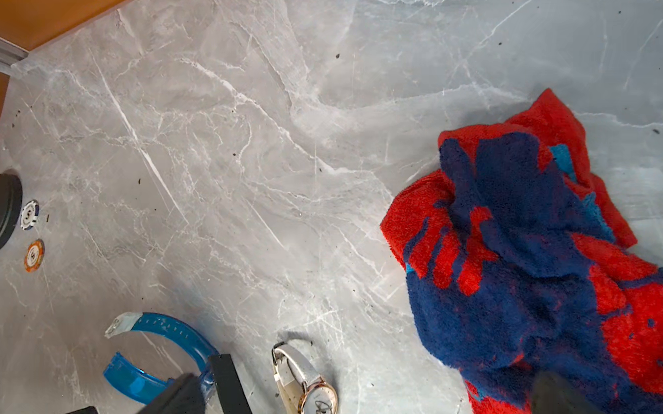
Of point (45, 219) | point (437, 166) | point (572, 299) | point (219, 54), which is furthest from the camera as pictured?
point (45, 219)

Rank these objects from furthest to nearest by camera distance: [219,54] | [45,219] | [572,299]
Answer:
[45,219] > [219,54] > [572,299]

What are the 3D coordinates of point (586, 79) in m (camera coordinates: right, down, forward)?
(0.175, -0.081, 0.209)

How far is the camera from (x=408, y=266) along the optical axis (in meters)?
0.210

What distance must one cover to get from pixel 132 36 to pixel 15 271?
0.349 metres

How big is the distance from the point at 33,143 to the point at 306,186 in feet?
1.729

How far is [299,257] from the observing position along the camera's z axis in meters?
0.298

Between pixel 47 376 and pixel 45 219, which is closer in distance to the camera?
pixel 47 376

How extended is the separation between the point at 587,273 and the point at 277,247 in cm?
23.5

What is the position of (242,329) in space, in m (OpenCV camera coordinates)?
(-0.077, 0.102, 0.314)

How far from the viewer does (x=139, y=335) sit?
1.244ft

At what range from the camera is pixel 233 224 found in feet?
1.128

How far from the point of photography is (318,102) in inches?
12.55

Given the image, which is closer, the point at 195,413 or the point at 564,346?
the point at 195,413

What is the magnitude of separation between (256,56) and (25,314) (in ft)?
1.455

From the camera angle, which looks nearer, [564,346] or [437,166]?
[564,346]

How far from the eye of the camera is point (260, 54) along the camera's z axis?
37.0 cm

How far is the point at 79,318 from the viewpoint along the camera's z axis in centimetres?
43.6

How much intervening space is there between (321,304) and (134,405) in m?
0.230

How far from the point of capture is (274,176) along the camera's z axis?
32.9 centimetres

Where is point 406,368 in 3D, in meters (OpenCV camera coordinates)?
(0.054, 0.107, 0.236)

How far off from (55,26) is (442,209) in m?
0.761

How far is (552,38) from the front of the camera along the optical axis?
0.224 m
